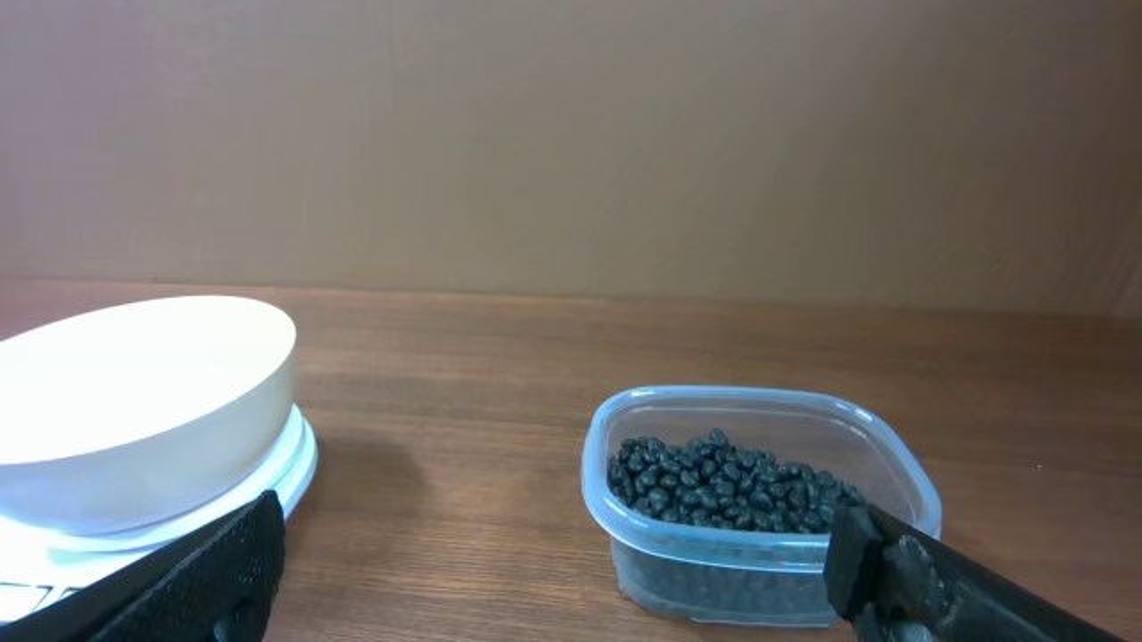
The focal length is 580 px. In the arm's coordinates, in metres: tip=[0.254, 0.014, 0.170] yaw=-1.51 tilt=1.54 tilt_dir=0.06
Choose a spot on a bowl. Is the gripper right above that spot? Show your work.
Bowl: at (134, 409)
Where the gripper would land: below the image
Error right in the image ≈ -0.269 m
Error up in the image ≈ 0.224 m
Image right, in the arm's axes = (cos(yaw), sin(yaw)) = (cos(-1.51), sin(-1.51)) = (0.061, -0.998)
Image up, in the arm's axes = (-sin(yaw), cos(yaw)) = (0.998, 0.061)
Move = error right × image right + error up × image up = -0.269 × (0.061, -0.998) + 0.224 × (0.998, 0.061) = (0.207, 0.282) m
Target = tip + move = (0.254, 0.014) + (0.207, 0.282) = (0.461, 0.296) m
Distance to move = √(0.207² + 0.282²) = 0.350 m
Lined up (within 0.02 m)? 0.350 ≥ 0.02, so no
